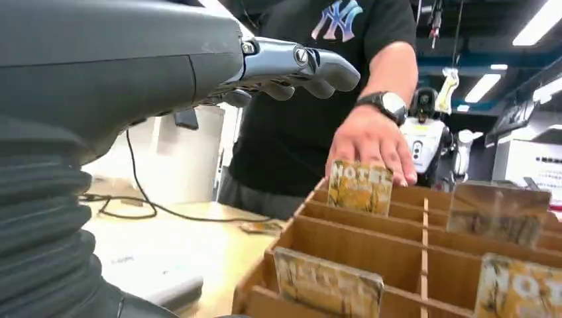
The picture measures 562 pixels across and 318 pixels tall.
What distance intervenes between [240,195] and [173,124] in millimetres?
256

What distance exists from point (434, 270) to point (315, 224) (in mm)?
86

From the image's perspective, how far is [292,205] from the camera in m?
0.722

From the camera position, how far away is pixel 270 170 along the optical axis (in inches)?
28.74

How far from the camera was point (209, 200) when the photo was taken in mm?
761

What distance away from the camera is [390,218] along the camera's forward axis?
0.753ft

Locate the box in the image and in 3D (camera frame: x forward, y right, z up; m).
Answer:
(345, 242), at (0.215, 0.049, -0.061)

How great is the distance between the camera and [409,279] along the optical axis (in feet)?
0.644

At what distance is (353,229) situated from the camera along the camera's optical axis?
0.215 m

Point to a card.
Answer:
(360, 187)

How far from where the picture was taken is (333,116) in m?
0.677

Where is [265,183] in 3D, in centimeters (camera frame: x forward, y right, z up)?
(74.1, -3.7, -5.7)

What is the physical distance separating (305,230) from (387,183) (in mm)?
79

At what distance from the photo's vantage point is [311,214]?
0.819ft

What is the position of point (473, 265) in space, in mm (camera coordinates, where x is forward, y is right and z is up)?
(183, 124, -67)

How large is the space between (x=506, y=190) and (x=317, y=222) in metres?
0.129
